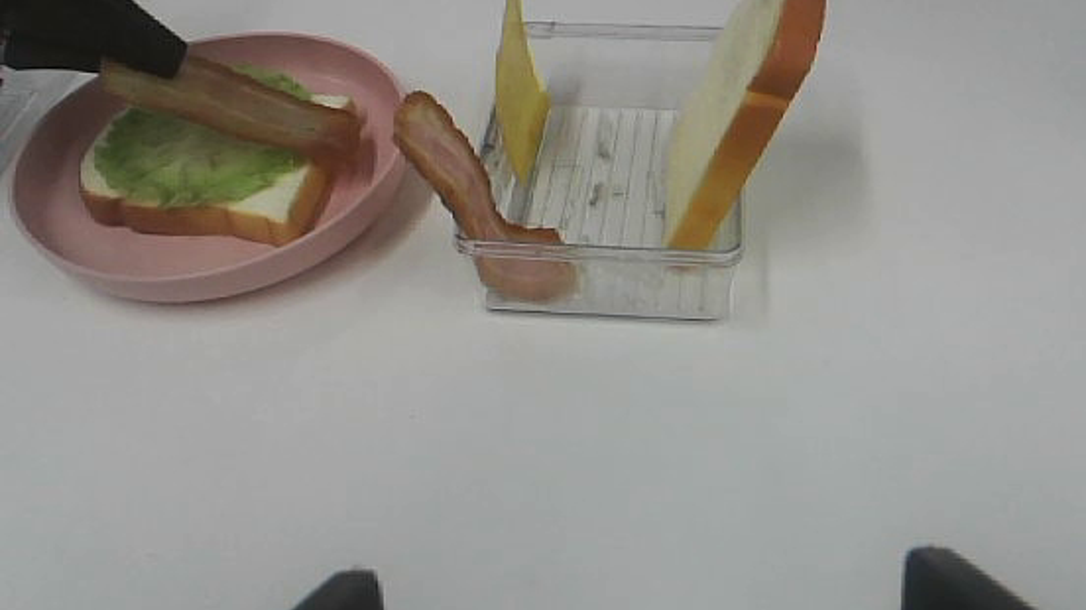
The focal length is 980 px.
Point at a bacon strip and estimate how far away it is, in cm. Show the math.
Position in the image: (207, 93)
Edge pixels: (222, 130), (240, 74)
Span in pixels = sqrt((240 - 222)**2 + (130 - 74)**2) = 59 px
True span ~ 3.0 cm
Distance from the camera = focal length * true span / span in pixels = 980 * 3.0 / 59 = 49.8 cm
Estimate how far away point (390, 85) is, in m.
0.559
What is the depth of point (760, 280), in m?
0.497
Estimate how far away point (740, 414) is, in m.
0.442
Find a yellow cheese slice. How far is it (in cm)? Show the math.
Position in the image: (522, 101)
Edge pixels: (522, 14), (522, 180)
Span in pixels = 180 - 14 = 166 px
True span ~ 8.9 cm
Distance from the camera = focal length * true span / span in pixels = 980 * 8.9 / 166 = 52.5 cm
